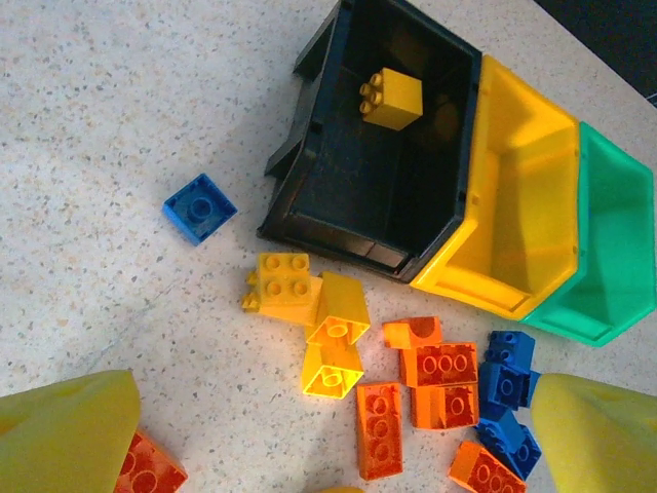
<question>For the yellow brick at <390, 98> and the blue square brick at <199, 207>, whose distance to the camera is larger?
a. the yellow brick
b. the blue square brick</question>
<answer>a</answer>
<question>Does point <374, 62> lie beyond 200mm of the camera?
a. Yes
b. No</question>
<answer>a</answer>
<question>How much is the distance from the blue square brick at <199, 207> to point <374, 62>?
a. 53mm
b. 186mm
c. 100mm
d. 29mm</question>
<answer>b</answer>
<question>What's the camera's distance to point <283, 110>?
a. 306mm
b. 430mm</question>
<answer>a</answer>
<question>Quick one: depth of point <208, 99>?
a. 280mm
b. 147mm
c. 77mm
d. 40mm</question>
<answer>a</answer>
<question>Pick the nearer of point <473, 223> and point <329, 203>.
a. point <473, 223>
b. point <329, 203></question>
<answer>a</answer>
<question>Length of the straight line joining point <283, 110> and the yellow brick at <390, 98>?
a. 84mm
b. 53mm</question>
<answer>a</answer>
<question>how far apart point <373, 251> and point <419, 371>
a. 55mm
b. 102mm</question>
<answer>b</answer>
